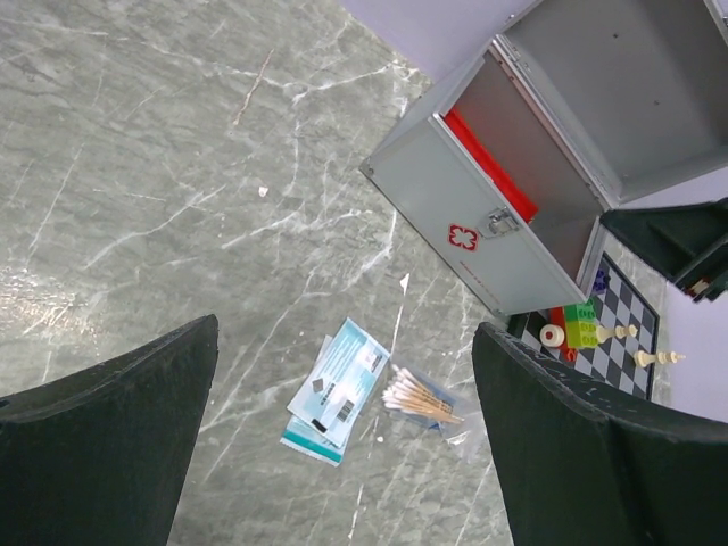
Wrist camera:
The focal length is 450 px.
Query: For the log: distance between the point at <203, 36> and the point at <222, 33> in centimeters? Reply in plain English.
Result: The actual distance between the point at <203, 36> and the point at <222, 33> is close to 2.1 centimetres.
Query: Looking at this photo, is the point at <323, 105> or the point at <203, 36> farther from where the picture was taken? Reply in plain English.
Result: Ranking the point at <323, 105> and the point at <203, 36> by depth, the farther comes out as the point at <323, 105>.
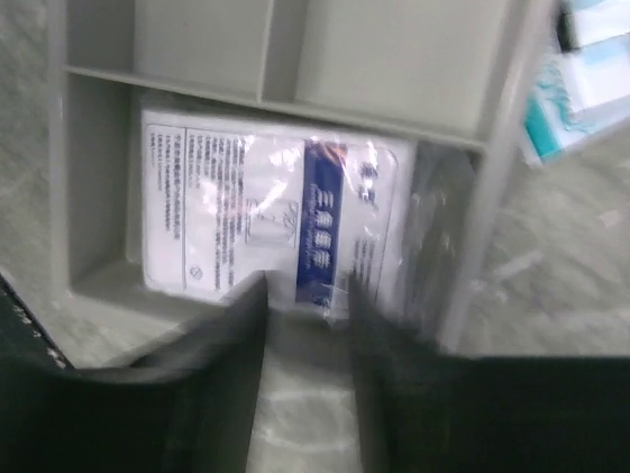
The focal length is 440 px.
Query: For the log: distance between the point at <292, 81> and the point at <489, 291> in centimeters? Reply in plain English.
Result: The actual distance between the point at <292, 81> and the point at <489, 291> is close to 10.5 centimetres.
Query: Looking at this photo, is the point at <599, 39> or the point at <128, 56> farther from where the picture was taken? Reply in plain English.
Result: Ranking the point at <599, 39> and the point at <128, 56> by depth, the farther comes out as the point at <128, 56>.
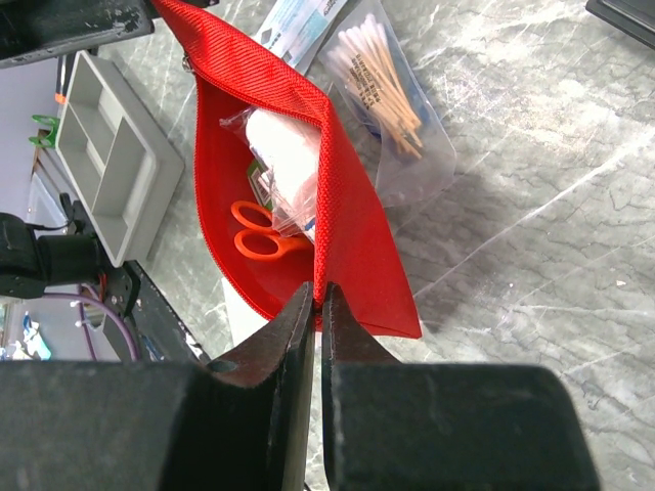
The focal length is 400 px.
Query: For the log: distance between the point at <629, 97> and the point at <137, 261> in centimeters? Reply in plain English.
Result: The actual distance between the point at <629, 97> and the point at <137, 261> is close to 46.9 centimetres.
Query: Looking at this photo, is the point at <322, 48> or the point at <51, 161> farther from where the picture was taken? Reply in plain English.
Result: Ranking the point at <322, 48> and the point at <51, 161> by depth, the farther comes out as the point at <51, 161>.
